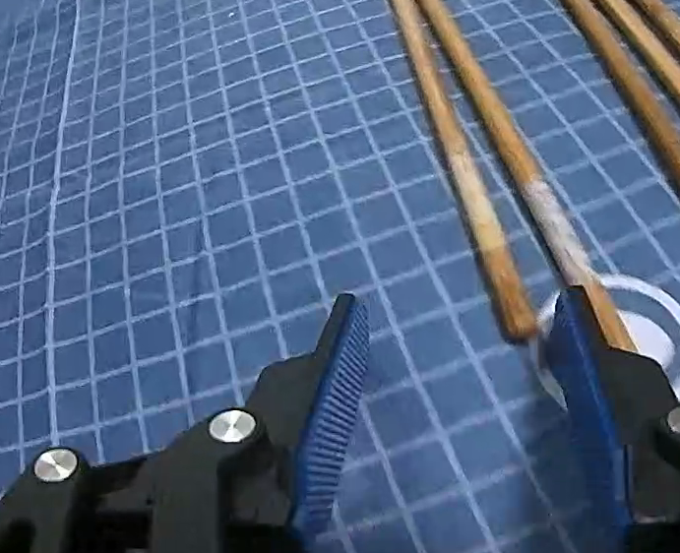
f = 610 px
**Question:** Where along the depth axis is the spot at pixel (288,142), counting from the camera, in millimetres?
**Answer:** Roughly 173 mm from the viewpoint.

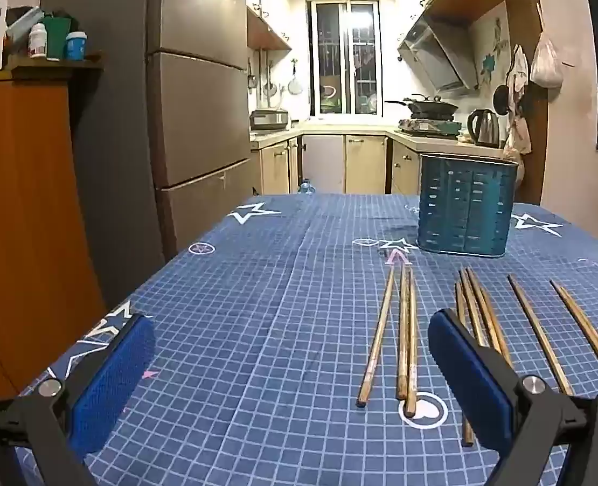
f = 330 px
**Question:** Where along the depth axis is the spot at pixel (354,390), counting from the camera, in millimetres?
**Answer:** Roughly 231 mm from the viewpoint.

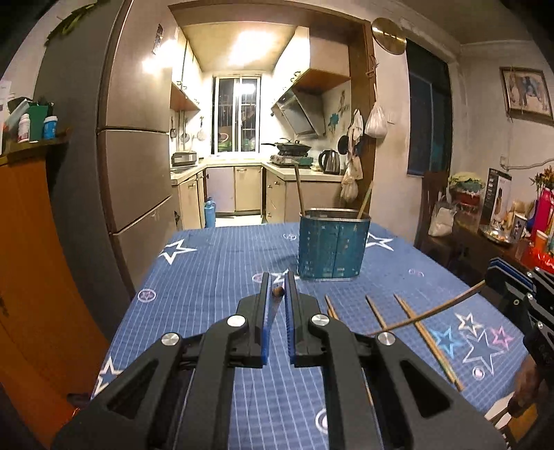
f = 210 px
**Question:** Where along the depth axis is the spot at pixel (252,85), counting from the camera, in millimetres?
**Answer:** Roughly 2905 mm from the viewpoint.

